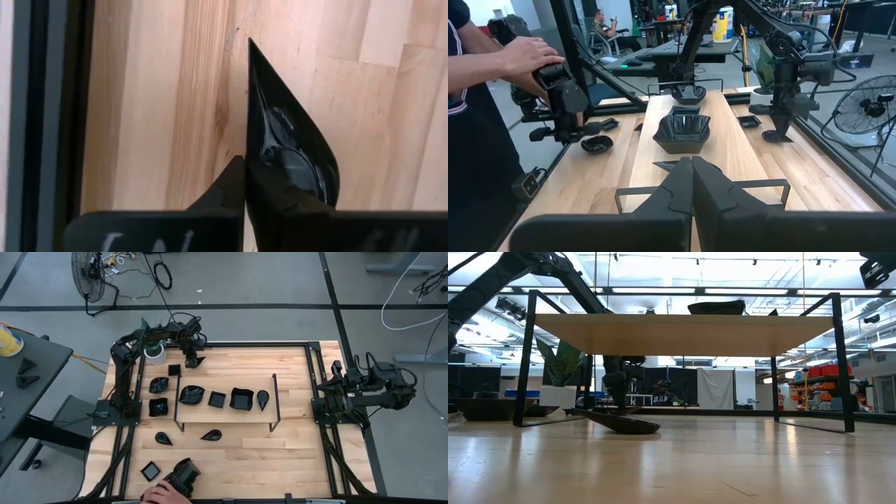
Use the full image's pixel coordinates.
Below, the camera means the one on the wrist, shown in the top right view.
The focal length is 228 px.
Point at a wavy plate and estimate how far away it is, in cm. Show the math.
Position in the image: (684, 132)
Edges: (654, 134), (709, 134)
Size in pixels = 709 - 654 = 55 px
Actual size ~ 8.8 cm
Depth = focal length * actual size / size in pixels = 228 * 8.8 / 55 = 36.5 cm
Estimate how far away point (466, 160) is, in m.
0.423
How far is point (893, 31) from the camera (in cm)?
380.7
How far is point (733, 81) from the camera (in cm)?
309.2
